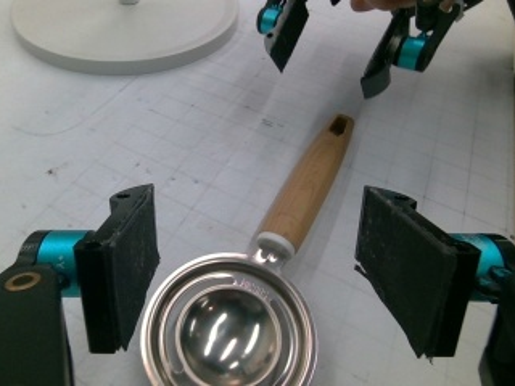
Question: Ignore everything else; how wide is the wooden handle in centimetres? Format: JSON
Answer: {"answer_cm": 2.2}

